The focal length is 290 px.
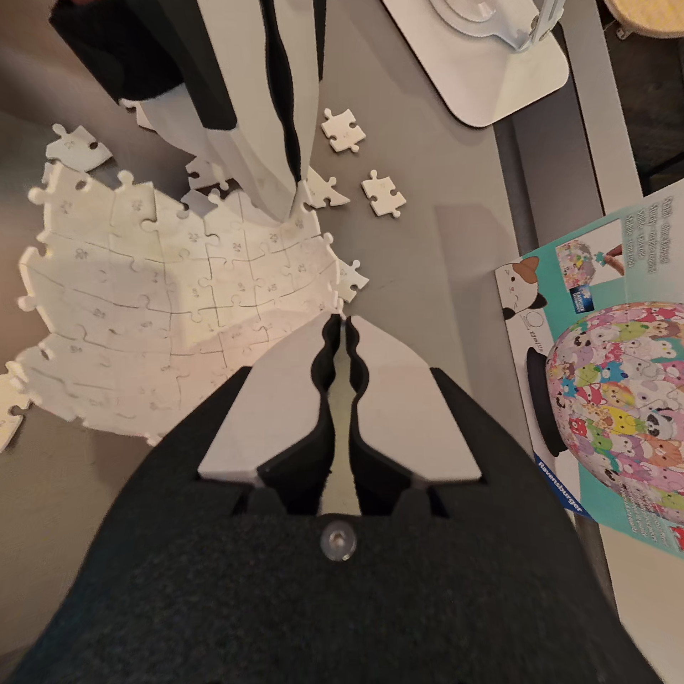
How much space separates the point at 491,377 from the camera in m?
0.233

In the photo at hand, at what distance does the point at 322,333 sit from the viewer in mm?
110

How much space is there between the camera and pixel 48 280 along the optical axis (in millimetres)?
116

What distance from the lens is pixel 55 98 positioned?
175mm

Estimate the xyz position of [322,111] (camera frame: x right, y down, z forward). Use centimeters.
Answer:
(-1.5, -17.8, 22.2)

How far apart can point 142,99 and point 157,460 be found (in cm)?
11.4

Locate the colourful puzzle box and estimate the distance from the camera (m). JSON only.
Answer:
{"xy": [610, 370], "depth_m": 0.173}

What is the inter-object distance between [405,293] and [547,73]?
11.26 inches

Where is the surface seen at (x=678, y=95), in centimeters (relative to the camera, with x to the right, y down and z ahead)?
(184.2, -135.2, 157.3)

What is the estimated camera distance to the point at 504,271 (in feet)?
0.774

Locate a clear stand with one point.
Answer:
[481,55]

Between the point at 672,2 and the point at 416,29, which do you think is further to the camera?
the point at 416,29

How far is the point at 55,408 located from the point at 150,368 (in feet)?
0.141

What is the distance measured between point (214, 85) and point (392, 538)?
12.7cm

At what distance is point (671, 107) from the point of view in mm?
1544

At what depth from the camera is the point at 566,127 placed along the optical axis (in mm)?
290

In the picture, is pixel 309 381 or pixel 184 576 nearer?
pixel 184 576

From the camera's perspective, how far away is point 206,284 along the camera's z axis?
0.167 meters

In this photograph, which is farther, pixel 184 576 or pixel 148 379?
pixel 148 379
